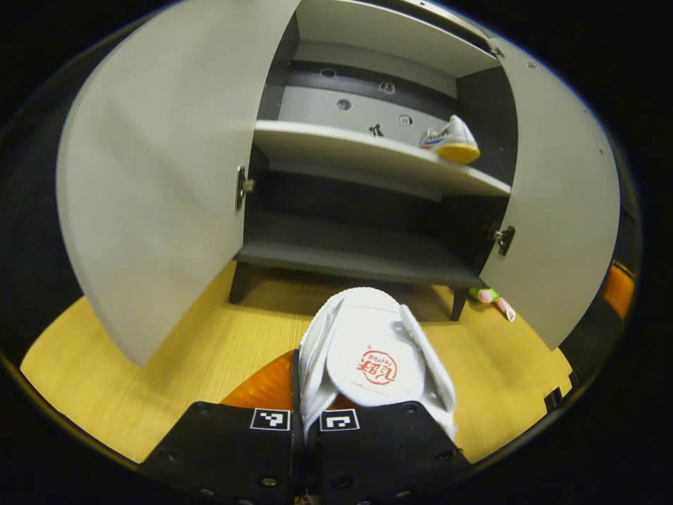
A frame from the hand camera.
(1) which of the surface at <274, 218> and the dark bottom shelf at pixel <350, 252> does the camera see from farther away
Solution: the surface at <274, 218>
(2) what is distance of the surface at <418, 125> to the camera
Solution: ~46.3 cm
(3) the depth at the surface at <349, 287>?
Solution: ~47.9 cm
(4) I'm trying to figure out if the surface at <341, 231> or the surface at <242, 219> is closer to the camera. Which?
Solution: the surface at <242, 219>
(5) Pick the farther one: the surface at <234, 223> or the surface at <219, 237>.
Solution: the surface at <234, 223>
(6) Roughly how far is the dark bottom shelf at pixel <350, 252> from the surface at <418, 125> in the actual scene?
Solution: ~42.9 cm
